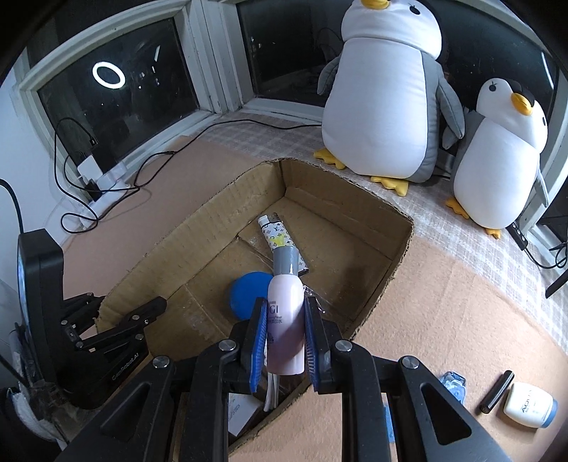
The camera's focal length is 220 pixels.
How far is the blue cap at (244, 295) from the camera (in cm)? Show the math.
True size: about 4.6 cm
Edges: (232, 311), (264, 272)
Size in the image = sqrt((264 - 232)^2 + (311 - 272)^2) = 50 px
Depth = focal length * true size / size in the image = 220 * 4.6 / 50 = 20.2 cm
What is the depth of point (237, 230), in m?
0.245
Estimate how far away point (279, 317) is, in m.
0.105
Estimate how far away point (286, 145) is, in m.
0.360
